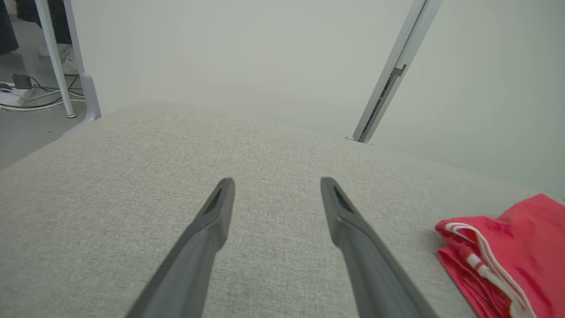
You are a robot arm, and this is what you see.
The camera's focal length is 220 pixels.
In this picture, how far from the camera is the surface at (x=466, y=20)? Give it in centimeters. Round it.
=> 58 centimeters
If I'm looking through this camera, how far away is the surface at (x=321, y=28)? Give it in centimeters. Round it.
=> 63 centimeters
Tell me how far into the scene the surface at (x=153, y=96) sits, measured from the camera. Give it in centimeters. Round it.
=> 78 centimeters
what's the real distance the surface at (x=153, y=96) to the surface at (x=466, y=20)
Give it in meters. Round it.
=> 1.02 meters
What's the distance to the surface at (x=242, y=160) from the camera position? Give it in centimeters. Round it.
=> 29 centimeters
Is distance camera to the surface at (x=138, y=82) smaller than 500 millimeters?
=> Nope
